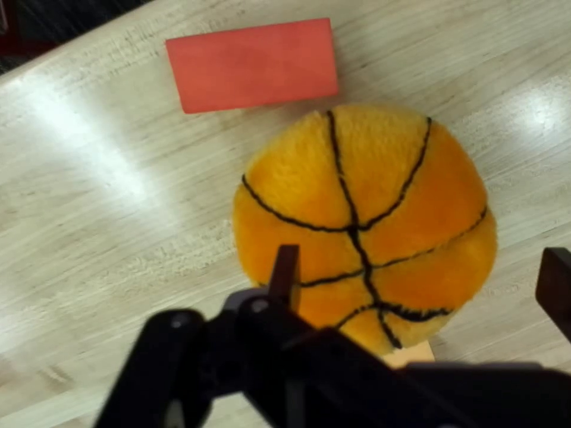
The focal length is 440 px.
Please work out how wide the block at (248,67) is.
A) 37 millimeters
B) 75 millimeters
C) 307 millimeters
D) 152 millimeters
A) 37 millimeters
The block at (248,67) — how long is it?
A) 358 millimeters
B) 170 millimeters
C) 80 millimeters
C) 80 millimeters
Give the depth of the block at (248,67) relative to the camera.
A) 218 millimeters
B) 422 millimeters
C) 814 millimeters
A) 218 millimeters
